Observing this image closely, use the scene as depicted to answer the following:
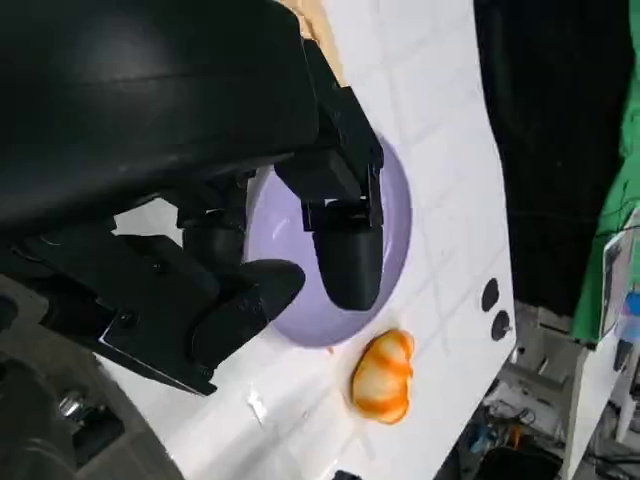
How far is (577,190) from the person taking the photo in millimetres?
766

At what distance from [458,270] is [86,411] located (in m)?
0.946

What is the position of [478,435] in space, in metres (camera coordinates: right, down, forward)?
(0.508, 0.646, 1.295)

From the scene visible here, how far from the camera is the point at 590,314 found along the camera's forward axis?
862mm

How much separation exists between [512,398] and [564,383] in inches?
58.88

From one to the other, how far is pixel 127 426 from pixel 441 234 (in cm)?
105.2

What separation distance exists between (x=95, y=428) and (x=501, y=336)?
36.24 inches

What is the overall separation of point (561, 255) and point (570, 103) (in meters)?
0.329

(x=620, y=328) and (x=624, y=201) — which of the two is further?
(x=620, y=328)

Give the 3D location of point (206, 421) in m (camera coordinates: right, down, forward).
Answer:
(-0.093, 0.142, 0.308)

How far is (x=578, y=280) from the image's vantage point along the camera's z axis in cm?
85.5

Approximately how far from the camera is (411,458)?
1.823 ft

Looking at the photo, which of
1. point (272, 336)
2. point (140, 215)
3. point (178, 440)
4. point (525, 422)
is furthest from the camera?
point (525, 422)

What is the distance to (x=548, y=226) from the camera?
0.842m

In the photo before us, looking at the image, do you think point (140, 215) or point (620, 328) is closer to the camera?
point (140, 215)

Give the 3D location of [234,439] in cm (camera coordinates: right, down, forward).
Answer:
(-7.7, 16.8, 33.1)

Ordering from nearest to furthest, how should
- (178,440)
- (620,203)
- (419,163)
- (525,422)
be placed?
(178,440) < (419,163) < (620,203) < (525,422)

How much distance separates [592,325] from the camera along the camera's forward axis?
87.1cm

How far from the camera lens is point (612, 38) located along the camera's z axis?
61.6 cm

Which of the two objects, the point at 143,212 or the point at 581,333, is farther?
the point at 581,333

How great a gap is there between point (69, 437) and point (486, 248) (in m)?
0.612

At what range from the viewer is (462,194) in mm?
516

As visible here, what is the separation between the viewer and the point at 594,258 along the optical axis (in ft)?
2.625
